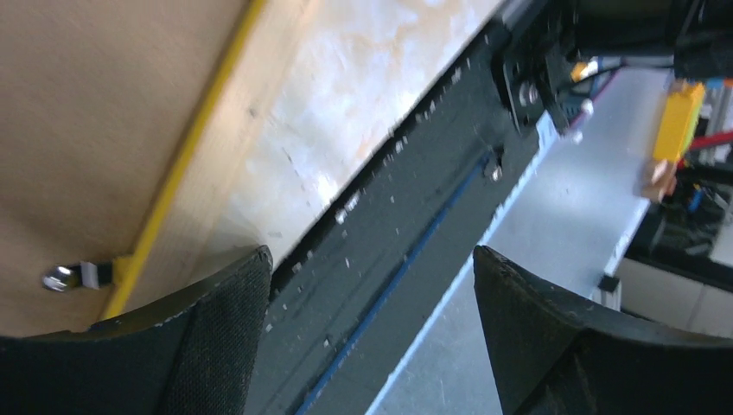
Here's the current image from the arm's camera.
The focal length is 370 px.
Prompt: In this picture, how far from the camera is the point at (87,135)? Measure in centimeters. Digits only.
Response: 10.0

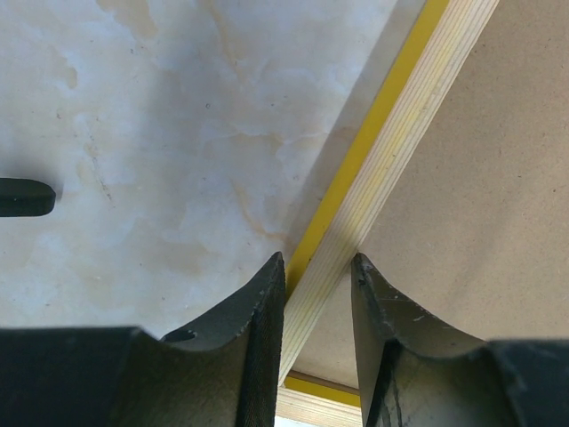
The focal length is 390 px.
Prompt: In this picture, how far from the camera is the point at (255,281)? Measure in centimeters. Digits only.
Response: 11.3

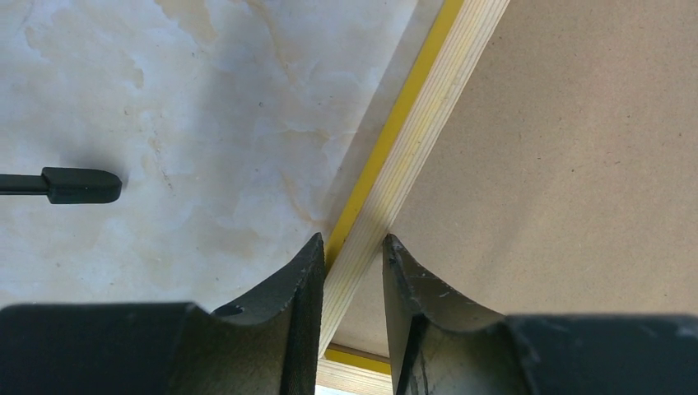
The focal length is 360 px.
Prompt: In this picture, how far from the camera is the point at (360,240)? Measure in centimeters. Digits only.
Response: 15.3

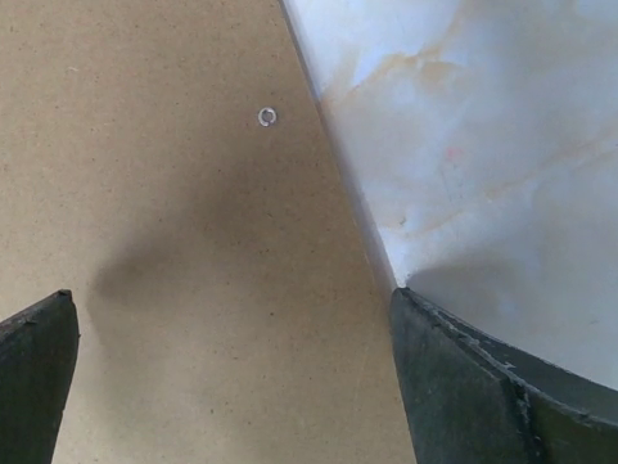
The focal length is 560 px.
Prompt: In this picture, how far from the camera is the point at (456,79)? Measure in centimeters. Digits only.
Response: 13.0

